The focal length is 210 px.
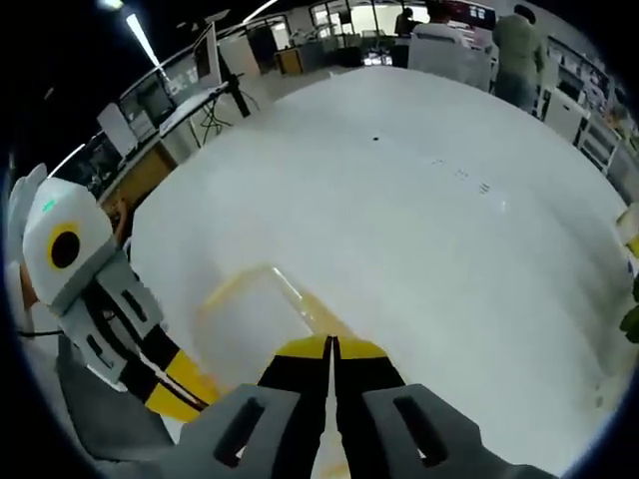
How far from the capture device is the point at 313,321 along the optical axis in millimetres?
209

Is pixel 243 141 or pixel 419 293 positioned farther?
pixel 243 141

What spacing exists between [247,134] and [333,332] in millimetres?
543

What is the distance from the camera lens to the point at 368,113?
0.42 metres

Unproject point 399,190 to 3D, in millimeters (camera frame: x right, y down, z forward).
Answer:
(100, -74, 277)

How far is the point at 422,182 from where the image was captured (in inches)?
10.89

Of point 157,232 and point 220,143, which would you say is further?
point 220,143

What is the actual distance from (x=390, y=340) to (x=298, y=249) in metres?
0.15

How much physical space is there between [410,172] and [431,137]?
0.415ft

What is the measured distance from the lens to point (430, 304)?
0.626ft

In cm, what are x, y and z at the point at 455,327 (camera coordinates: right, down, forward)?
(12.8, 8.5, 17.1)

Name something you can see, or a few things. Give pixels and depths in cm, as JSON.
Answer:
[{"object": "container", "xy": [245, 314], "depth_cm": 22.8}, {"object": "table", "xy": [439, 150], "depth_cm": 30.9}]

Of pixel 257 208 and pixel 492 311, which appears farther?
pixel 257 208

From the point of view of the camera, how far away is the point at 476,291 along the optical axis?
0.601ft

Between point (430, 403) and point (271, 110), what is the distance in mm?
743

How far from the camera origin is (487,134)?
1.040 feet

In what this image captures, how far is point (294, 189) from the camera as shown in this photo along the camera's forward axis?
1.054 feet

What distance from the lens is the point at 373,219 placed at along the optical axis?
260 millimetres
